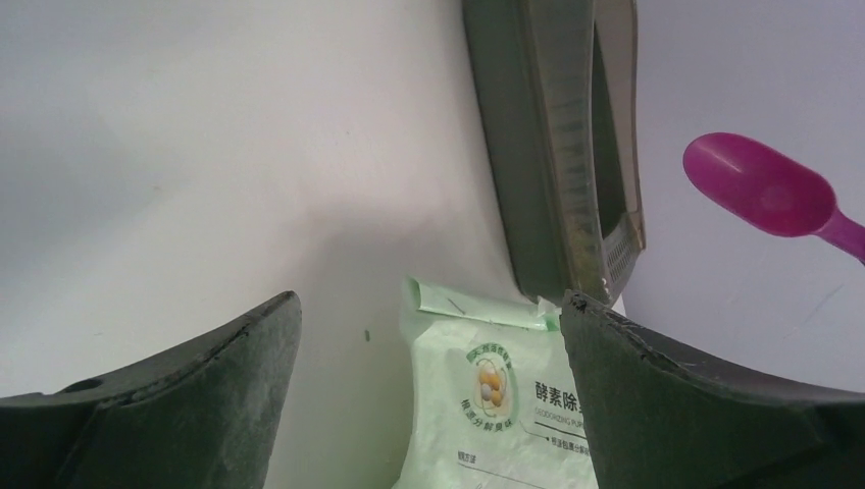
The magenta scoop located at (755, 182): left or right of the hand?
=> Looks like right.
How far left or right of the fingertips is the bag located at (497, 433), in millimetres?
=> I'd say 35 mm right.
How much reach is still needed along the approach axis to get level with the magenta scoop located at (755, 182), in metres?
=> 0.186 m forward.
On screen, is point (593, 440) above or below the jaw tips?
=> In the frame, point (593, 440) is below the jaw tips.
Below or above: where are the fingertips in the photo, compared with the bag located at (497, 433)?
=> The fingertips appear above the bag located at (497, 433) in the photo.
